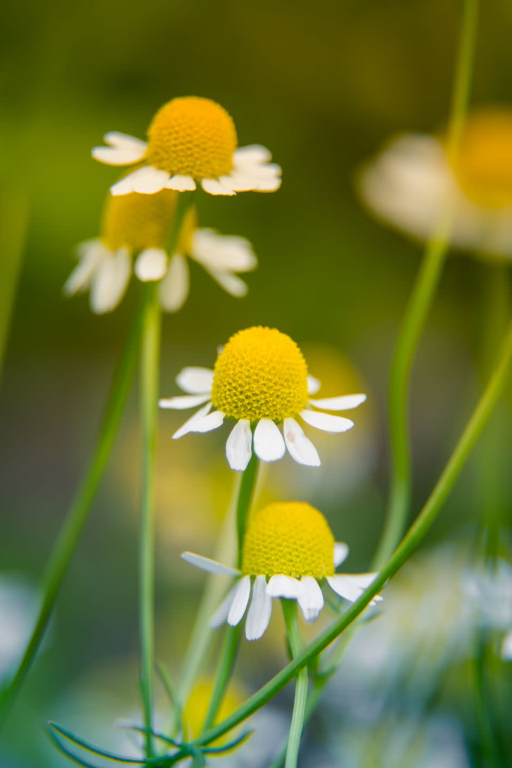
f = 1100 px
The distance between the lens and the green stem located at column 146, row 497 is 3.9in.
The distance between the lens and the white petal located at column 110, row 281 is 4.6in.
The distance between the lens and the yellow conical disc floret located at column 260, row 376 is 3.7in.
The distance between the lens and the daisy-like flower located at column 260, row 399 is 3.7in.
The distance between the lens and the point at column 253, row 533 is 3.7in.
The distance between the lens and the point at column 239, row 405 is 3.8in.
